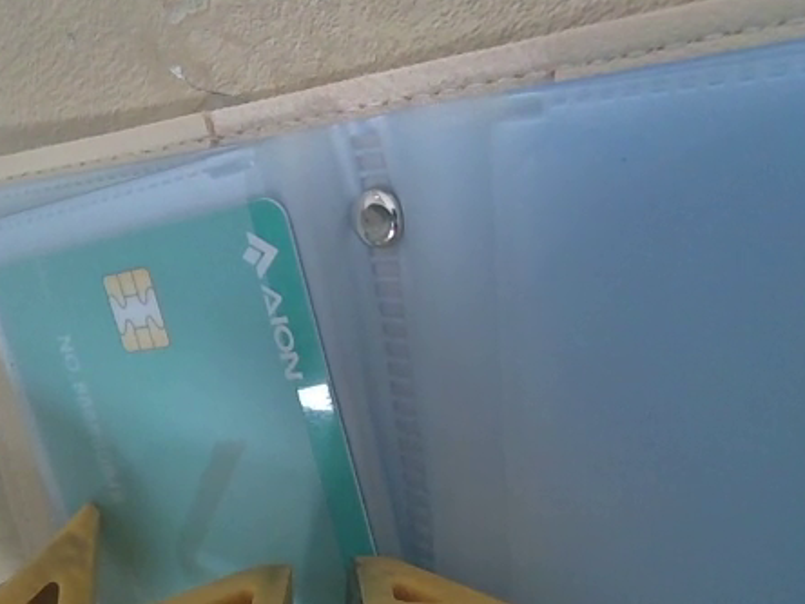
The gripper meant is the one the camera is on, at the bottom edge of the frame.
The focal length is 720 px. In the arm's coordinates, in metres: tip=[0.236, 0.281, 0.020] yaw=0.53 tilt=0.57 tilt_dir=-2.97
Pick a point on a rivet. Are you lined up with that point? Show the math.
Rivet: pixel (379, 218)
Where the gripper would land: (341, 576)
Error right in the image ~ 0.003 m
Error up in the image ~ 0.049 m
Image right, in the arm's axes = (cos(yaw), sin(yaw)) = (cos(0.53), sin(0.53)) = (0.863, 0.506)
Image up, in the arm's axes = (-sin(yaw), cos(yaw)) = (-0.506, 0.863)
Move = error right * image right + error up * image up = 0.003 * (0.863, 0.506) + 0.049 * (-0.506, 0.863) = (-0.022, 0.044) m
Target = tip + move = (0.236, 0.281) + (-0.022, 0.044) = (0.214, 0.325) m
Length of the move = sqrt((-0.022)**2 + 0.044**2) = 0.049 m
Lined up (within 0.02 m)? 0.049 >= 0.02, so no
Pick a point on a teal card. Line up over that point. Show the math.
Teal card: pixel (200, 394)
Where the gripper would land: (341, 576)
Error right in the image ~ -0.021 m
Error up in the image ~ 0.024 m
Image right, in the arm's axes = (cos(yaw), sin(yaw)) = (cos(0.53), sin(0.53)) = (0.863, 0.506)
Image up, in the arm's axes = (-sin(yaw), cos(yaw)) = (-0.506, 0.863)
Move = error right * image right + error up * image up = -0.021 * (0.863, 0.506) + 0.024 * (-0.506, 0.863) = (-0.030, 0.010) m
Target = tip + move = (0.236, 0.281) + (-0.030, 0.010) = (0.206, 0.291) m
Length of the move = sqrt((-0.030)**2 + 0.010**2) = 0.032 m
Lined up before the move (within 0.02 m)? 0.032 >= 0.02, so no
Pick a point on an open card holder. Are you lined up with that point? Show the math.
Open card holder: pixel (686, 358)
Where the gripper would land: (341, 576)
Error right in the image ~ 0.038 m
Error up in the image ~ 0.037 m
Image right, in the arm's axes = (cos(yaw), sin(yaw)) = (cos(0.53), sin(0.53)) = (0.863, 0.506)
Image up, in the arm's axes = (-sin(yaw), cos(yaw)) = (-0.506, 0.863)
Move = error right * image right + error up * image up = 0.038 * (0.863, 0.506) + 0.037 * (-0.506, 0.863) = (0.014, 0.051) m
Target = tip + move = (0.236, 0.281) + (0.014, 0.051) = (0.250, 0.332) m
Length of the move = sqrt(0.014**2 + 0.051**2) = 0.053 m
Lined up (within 0.02 m)? 0.053 >= 0.02, so no
